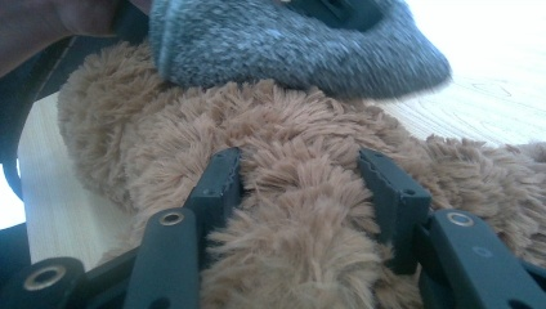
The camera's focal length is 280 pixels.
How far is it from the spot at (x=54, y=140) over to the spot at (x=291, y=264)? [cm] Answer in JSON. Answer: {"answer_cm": 38.2}
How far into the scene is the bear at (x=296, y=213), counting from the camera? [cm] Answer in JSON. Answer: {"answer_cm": 7.5}
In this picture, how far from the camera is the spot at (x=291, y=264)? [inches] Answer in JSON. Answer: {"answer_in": 2.5}
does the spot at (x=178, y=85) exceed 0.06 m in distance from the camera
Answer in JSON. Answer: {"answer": true}
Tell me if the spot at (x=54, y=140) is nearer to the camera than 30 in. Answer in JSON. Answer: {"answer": true}
